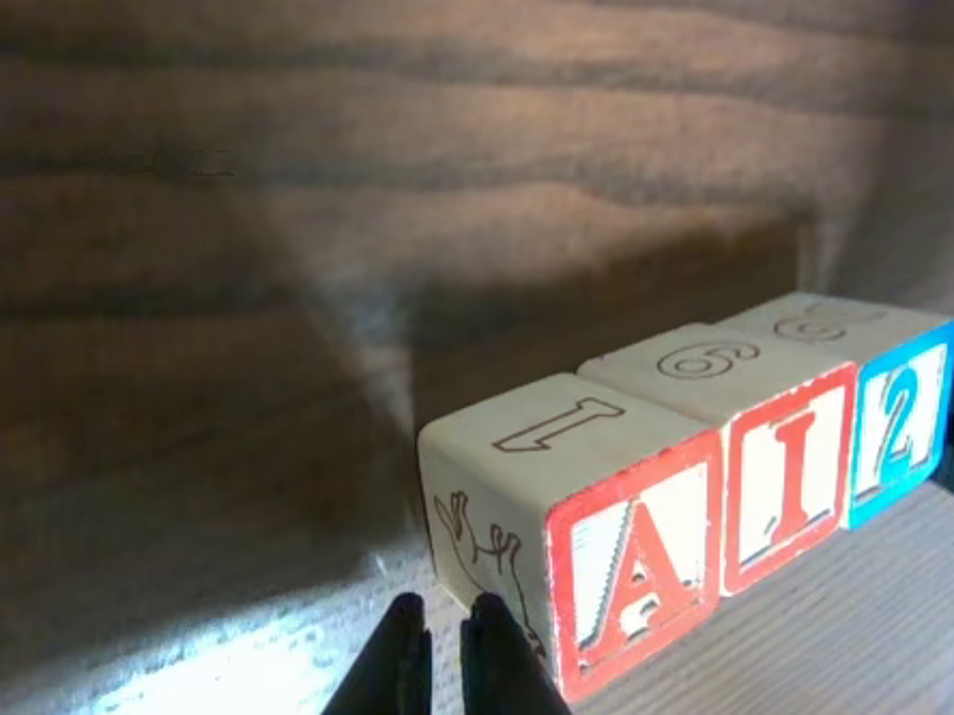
**If a tool sweeps the cube at (897, 342) rightward in the camera image, does the cube at (897, 342) get closer to the block at (572, 473)?**
no

**Would a robot that believes the cube at (897, 342) is further right than the block at (572, 473) in this view be mistaken?**
no

**Scanning the photo bottom row first and moving up, which gets encountered later, the block at (572, 473) or the cube at (897, 342)?**
the cube

